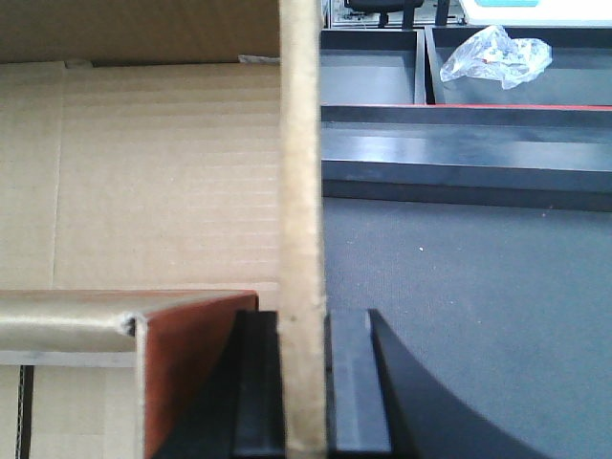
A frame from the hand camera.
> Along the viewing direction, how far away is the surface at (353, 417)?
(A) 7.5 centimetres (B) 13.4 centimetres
A
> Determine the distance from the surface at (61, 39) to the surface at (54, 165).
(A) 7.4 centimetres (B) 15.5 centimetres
A
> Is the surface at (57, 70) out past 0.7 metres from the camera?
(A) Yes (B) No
B
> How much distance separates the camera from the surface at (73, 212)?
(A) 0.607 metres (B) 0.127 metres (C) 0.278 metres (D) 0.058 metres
C
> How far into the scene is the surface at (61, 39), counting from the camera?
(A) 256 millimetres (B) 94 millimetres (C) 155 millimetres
A
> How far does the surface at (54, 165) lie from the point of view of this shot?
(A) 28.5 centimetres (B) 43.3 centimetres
A
